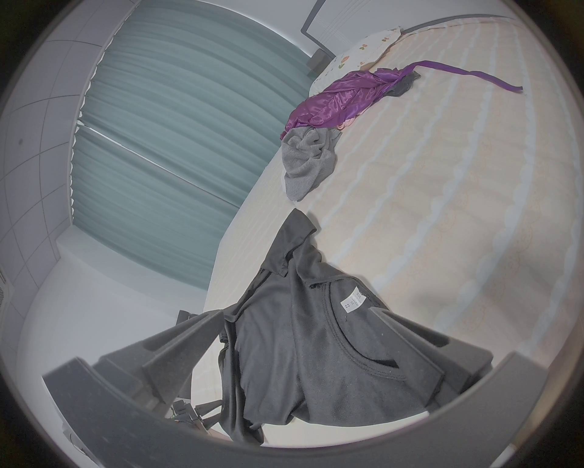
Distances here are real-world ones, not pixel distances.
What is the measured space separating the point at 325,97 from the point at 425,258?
0.50 m

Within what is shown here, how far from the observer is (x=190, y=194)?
151.9 centimetres

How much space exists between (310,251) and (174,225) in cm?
203.5

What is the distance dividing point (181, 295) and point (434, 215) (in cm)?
285.9

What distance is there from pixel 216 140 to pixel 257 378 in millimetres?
1706

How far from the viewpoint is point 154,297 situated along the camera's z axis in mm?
1737

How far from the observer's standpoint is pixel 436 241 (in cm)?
12.7

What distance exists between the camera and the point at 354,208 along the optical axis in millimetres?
245

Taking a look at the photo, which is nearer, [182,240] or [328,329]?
[328,329]

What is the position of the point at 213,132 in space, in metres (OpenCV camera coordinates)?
(-0.742, -0.959, 1.236)

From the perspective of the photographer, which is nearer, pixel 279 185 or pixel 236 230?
pixel 279 185

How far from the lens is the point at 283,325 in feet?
0.79

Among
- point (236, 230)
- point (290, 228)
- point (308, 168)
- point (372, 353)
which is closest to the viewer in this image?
point (372, 353)

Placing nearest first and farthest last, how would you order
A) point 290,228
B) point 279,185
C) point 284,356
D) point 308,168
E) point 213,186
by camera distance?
1. point 284,356
2. point 290,228
3. point 308,168
4. point 279,185
5. point 213,186

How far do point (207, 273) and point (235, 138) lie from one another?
1909 millimetres

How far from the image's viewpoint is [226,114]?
116.6 centimetres

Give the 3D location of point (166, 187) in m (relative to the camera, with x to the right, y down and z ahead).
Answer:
(-1.366, -0.509, 1.408)

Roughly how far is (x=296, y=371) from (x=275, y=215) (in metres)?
0.43

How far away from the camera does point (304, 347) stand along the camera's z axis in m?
0.17

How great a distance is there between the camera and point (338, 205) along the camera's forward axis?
0.916 ft

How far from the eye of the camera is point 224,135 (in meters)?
1.28

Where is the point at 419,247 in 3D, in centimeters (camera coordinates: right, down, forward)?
(13.7, 1.4, 14.0)

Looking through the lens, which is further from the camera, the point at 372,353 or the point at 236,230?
the point at 236,230
